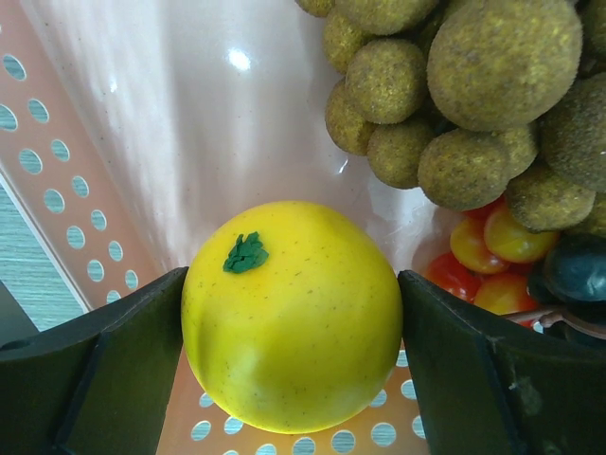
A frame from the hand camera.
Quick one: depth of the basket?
Close to 15.0cm.
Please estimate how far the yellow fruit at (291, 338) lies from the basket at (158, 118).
Roughly 10.5cm.
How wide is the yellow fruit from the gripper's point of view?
Somewhere near 7.1cm.
